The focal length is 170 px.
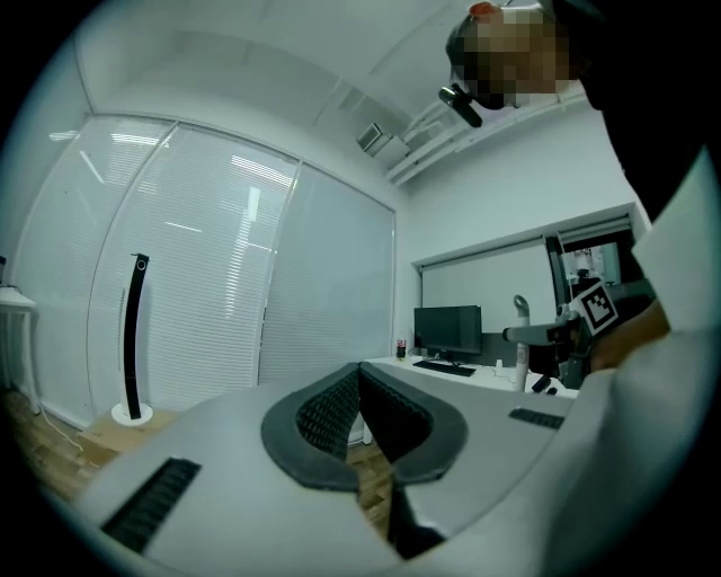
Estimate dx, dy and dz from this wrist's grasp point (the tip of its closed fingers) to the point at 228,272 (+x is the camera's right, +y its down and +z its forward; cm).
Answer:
(-80.3, -13.0, 77.1)

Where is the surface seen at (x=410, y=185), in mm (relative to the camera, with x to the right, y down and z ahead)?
(724, -1400, 2134)

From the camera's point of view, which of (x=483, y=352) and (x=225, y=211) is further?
(x=483, y=352)

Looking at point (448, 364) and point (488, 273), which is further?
point (488, 273)

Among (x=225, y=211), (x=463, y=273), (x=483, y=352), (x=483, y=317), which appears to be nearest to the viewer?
(x=225, y=211)

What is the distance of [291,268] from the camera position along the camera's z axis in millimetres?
1122

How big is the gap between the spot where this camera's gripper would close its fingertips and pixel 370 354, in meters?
1.429

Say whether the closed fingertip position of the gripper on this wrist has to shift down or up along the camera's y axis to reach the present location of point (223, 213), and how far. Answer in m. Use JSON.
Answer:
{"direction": "up", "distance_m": 0.516}

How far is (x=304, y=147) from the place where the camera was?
50.19 inches

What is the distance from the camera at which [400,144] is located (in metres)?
1.599

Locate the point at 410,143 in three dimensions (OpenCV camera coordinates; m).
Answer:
(0.666, -1.830, 1.773)

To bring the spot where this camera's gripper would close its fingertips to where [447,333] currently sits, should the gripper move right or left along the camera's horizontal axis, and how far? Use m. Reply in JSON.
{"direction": "right", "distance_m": 0.704}

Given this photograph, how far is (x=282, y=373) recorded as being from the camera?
3.248 feet

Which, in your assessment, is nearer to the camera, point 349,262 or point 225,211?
point 225,211

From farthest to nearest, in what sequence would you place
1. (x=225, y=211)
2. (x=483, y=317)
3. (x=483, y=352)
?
1. (x=483, y=317)
2. (x=483, y=352)
3. (x=225, y=211)

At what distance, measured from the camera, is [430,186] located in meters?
1.842

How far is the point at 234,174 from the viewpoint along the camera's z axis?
925 mm

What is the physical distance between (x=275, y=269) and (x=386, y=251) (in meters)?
1.097

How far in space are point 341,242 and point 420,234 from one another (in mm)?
1001

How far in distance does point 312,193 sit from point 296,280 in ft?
2.455

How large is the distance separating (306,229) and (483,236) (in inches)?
59.12

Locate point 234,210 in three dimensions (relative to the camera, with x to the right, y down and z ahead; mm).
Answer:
(-823, -496, 925)

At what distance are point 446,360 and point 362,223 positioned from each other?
1.439 m

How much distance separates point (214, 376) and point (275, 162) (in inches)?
62.31

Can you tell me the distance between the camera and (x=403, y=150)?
1665 mm

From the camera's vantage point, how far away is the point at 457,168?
5.097ft

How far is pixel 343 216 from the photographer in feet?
4.727
